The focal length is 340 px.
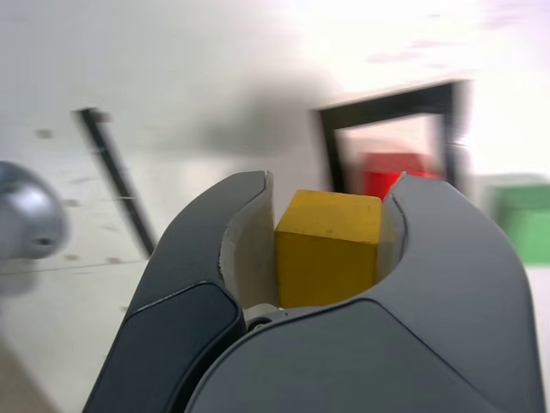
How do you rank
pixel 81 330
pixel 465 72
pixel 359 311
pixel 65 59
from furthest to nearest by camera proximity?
pixel 81 330, pixel 65 59, pixel 465 72, pixel 359 311

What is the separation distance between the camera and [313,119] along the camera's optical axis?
24.1cm

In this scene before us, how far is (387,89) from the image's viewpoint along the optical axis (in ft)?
0.732

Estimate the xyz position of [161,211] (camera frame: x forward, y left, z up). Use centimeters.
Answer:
(30.5, 10.1, -0.4)

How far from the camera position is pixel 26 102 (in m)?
0.280

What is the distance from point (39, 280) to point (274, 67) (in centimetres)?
36.0

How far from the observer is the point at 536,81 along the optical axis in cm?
20.5

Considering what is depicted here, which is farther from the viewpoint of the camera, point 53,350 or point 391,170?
point 53,350

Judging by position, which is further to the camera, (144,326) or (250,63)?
(250,63)

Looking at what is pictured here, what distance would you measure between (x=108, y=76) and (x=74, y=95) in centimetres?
3.8

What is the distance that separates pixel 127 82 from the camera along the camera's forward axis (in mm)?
255

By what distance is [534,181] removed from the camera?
0.757 feet

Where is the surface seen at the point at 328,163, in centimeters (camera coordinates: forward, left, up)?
(25.4, -4.2, 3.3)

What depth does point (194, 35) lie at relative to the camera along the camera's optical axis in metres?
0.231

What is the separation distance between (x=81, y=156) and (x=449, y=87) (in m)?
0.296

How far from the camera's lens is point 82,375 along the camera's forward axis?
18.12 inches

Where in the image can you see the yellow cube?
(327, 244)

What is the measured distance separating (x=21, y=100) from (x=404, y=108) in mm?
307
